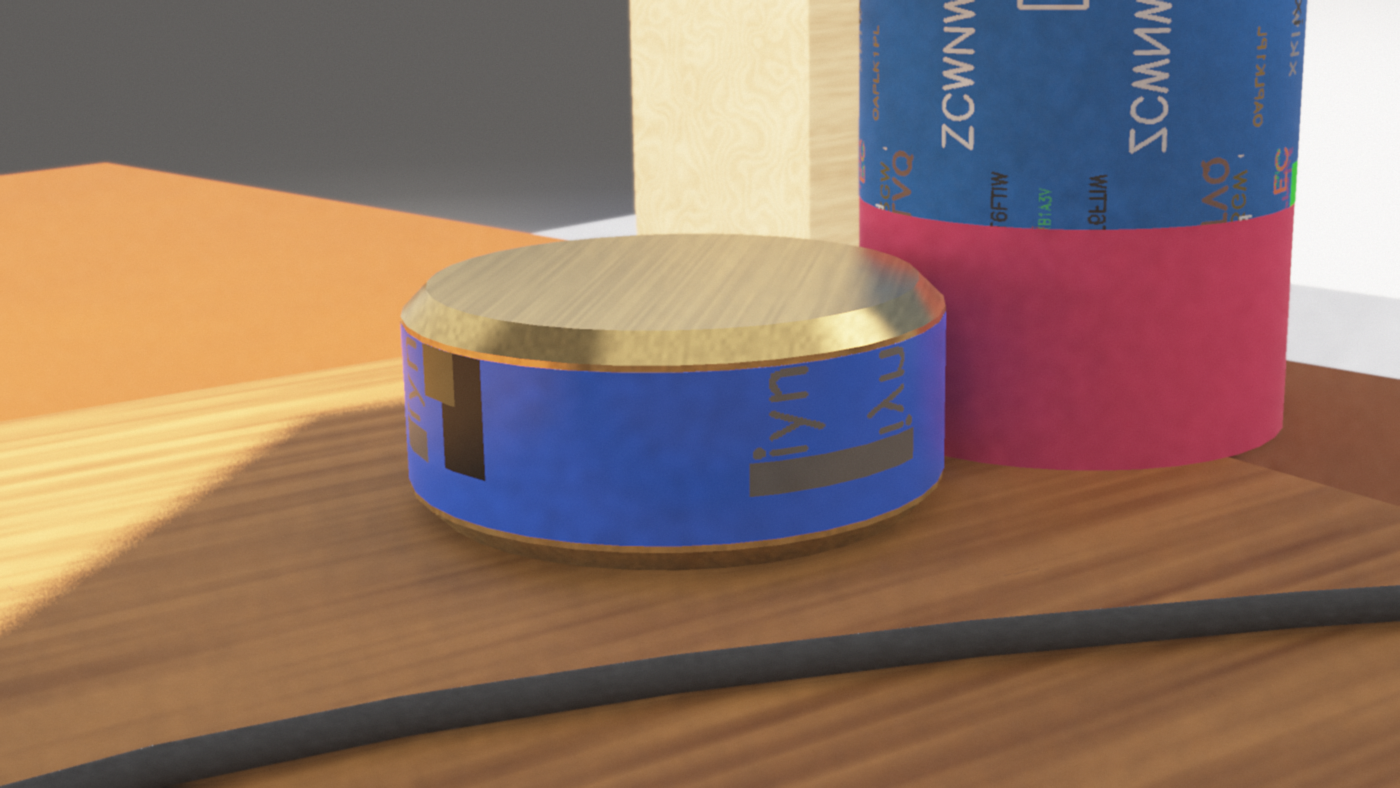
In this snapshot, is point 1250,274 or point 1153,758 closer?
point 1153,758

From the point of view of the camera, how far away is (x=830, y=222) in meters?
2.127

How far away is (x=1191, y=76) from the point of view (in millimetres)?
309

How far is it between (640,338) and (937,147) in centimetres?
7.6

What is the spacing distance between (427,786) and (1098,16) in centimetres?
16.4

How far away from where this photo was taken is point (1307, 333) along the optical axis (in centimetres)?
457.8

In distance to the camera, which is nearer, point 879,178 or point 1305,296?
point 879,178

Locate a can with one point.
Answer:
(674, 398)

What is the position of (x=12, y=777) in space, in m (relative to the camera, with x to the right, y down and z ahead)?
(-0.076, 0.043, 0.219)

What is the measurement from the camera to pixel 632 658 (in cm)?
24.9

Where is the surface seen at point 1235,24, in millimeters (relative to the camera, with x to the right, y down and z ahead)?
(84, -58, 310)

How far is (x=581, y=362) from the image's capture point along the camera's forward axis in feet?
0.890

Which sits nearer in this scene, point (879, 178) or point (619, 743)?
point (619, 743)

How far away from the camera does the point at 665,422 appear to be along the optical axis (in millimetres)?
271

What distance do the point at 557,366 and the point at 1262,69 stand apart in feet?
0.418

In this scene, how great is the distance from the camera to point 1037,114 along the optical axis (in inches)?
12.26

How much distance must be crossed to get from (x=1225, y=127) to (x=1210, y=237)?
0.018 m

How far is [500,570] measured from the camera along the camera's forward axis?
0.926 feet
